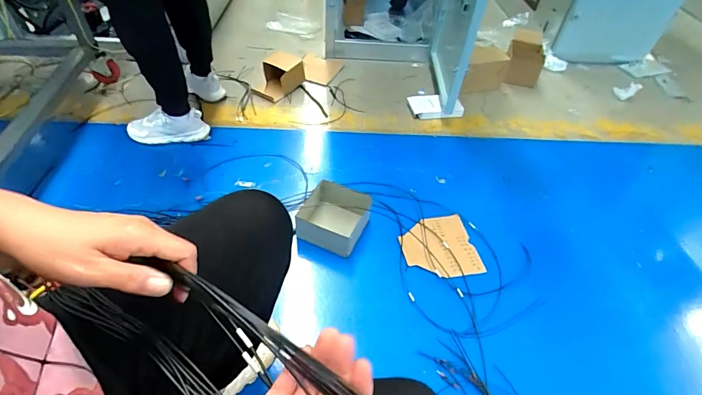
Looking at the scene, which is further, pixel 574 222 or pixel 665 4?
pixel 665 4

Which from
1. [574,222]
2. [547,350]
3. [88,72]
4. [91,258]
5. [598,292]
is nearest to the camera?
[91,258]

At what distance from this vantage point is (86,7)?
1.507 meters

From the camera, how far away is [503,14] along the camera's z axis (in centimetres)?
210.8

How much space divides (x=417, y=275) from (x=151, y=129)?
915 mm

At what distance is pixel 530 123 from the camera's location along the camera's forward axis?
1.370 m

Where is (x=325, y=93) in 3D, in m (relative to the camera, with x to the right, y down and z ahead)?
(-0.095, -0.393, 1.421)

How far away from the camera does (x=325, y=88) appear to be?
143.0 centimetres

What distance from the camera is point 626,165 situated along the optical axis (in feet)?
4.179

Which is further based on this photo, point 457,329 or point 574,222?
point 574,222

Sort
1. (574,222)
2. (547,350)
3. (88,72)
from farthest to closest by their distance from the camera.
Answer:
(88,72) > (574,222) > (547,350)

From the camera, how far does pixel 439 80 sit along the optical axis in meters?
1.587

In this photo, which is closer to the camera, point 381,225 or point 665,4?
point 381,225

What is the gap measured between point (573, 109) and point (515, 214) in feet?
2.370

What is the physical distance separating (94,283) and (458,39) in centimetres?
153.1

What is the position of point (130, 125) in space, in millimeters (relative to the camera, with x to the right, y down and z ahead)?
(-697, -229, 1191)

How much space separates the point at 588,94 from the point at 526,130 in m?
0.479

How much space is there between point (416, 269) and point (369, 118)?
0.623m

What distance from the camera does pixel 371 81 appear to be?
1.554 meters

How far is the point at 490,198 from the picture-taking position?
113.6 centimetres

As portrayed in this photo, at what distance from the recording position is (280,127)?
4.223ft

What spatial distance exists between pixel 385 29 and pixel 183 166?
3.458 ft

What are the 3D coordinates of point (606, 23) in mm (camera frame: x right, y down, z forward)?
(1107, -753, 1633)
